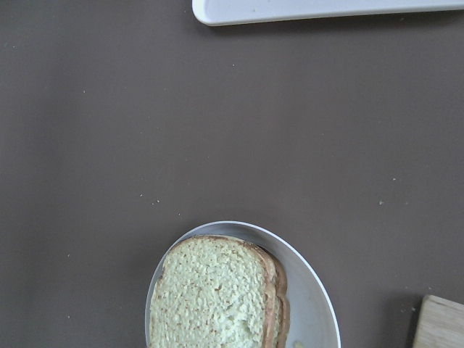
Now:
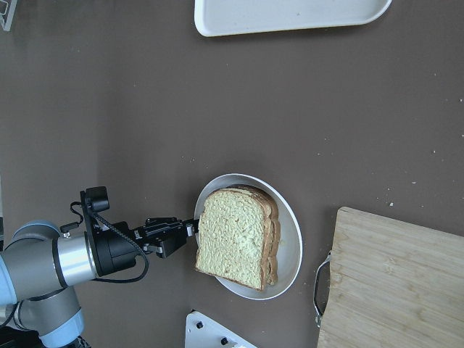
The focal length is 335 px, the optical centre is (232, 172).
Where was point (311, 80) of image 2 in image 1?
[373, 90]
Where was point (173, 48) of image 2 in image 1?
[153, 43]
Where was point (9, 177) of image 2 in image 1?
out of view
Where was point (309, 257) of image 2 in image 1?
out of view
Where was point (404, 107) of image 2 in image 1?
out of view
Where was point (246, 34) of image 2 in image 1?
[270, 25]
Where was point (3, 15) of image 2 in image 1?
out of view
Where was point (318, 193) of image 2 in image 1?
[377, 269]
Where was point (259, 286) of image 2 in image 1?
out of view
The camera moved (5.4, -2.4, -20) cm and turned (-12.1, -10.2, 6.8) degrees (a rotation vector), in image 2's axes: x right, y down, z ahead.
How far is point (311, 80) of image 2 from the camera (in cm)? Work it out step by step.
Same point in image 1: (373, 90)
Lens distortion: small
Without the rotation = (373, 90) rotated by (12.1, 10.2, -6.8) degrees = (449, -28)
Parallax in x = 449 - 311 = 138 px
Pixels from centre = 449 - 232 = 217 px
Depth = (focal length * move right - pixels from centre * move ahead) / parallax = (335 * 5.4 - 217 * (-20)) / 138 = (1809 - (-4340)) / 138 = 6149 / 138 = 44.6 cm
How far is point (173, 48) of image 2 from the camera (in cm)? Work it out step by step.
Same point in image 1: (153, 43)
Lens distortion: small
Without the rotation = (153, 43) rotated by (12.1, 10.2, -6.8) degrees = (189, -33)
Parallax in y = -33 - 48 = -81 px
Pixels from centre = -33 - 172 = -205 px
Depth = (focal length * move down - pixels from centre * move ahead) / parallax = (335 * (-2.4) - (-205) * (-20)) / (-81) = (-804 - 4100) / (-81) = -4904 / (-81) = 60.5 cm
